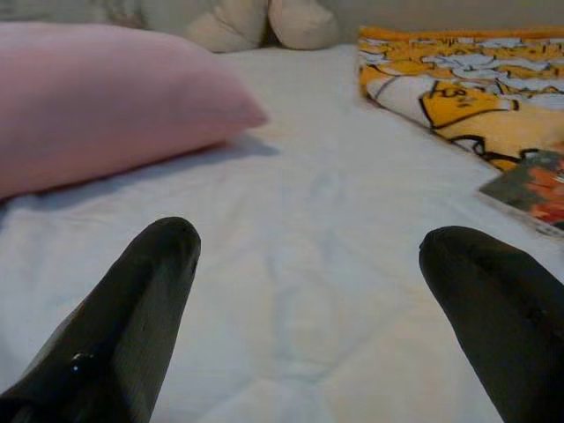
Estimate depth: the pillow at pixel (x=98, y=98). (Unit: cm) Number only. 34.5
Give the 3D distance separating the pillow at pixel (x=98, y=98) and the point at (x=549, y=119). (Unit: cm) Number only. 50.8
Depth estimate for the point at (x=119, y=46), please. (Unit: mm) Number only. 364
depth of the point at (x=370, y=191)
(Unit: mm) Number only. 381
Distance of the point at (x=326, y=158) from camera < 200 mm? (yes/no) No.
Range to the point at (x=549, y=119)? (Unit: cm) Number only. 43.6
